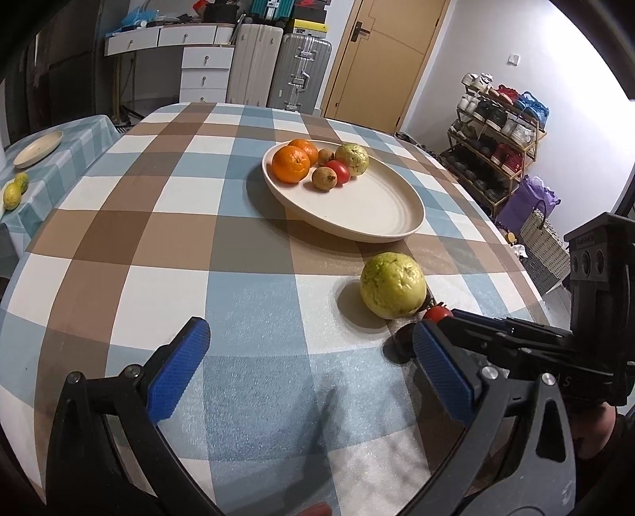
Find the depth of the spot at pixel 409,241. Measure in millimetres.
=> Roughly 261 millimetres
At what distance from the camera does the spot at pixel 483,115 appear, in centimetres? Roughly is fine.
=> Roughly 117 centimetres
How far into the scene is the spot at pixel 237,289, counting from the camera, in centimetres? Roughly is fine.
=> Roughly 16 centimetres
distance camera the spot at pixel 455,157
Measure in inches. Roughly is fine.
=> Roughly 63 inches
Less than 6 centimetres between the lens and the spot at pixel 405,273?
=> No
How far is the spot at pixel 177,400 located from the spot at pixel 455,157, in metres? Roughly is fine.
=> Roughly 2.09 metres
